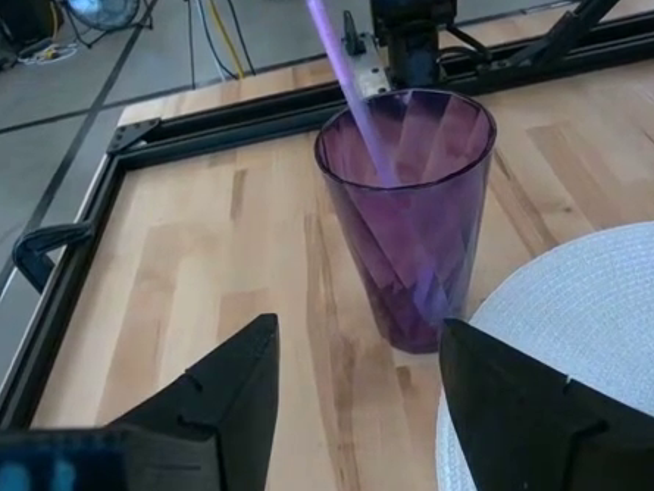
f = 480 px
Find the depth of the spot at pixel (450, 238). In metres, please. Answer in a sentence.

The spot at pixel (450, 238) sits 0.243 m from the camera.

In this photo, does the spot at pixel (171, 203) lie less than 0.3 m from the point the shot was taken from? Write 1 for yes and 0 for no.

0

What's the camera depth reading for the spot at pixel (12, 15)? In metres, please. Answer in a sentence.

The spot at pixel (12, 15) sits 3.598 m from the camera.

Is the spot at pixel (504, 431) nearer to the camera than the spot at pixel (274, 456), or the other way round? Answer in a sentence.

From the camera's viewpoint, the closer of the spot at pixel (274, 456) and the spot at pixel (504, 431) is the spot at pixel (504, 431).

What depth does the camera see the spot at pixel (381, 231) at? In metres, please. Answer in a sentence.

The camera depth at the spot at pixel (381, 231) is 0.236 m.

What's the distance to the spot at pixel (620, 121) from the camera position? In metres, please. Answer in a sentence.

Seen from the camera, the spot at pixel (620, 121) lies at a depth of 0.461 m.

